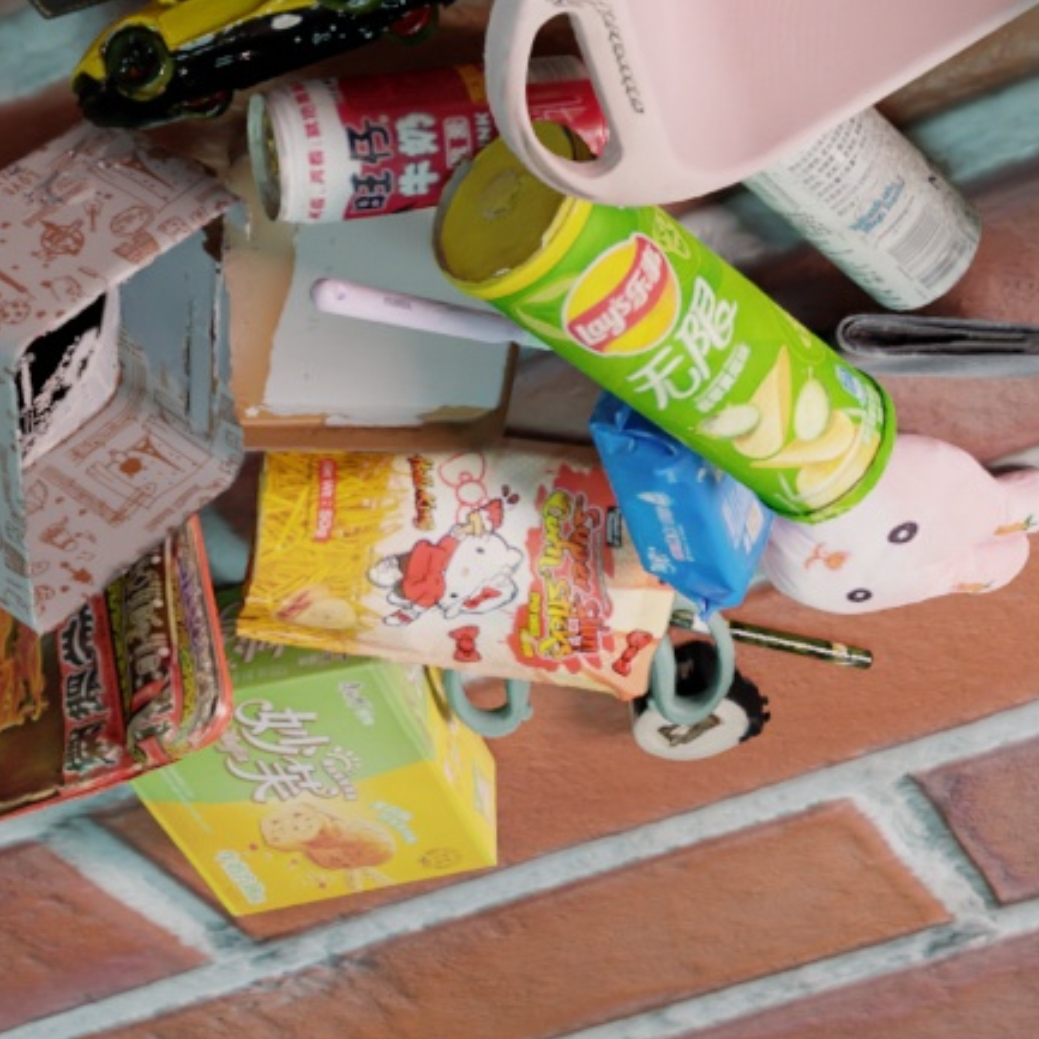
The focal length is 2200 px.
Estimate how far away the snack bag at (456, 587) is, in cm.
104.3
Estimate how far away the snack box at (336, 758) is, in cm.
115.7
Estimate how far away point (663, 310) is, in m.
0.827
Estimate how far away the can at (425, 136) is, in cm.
84.0
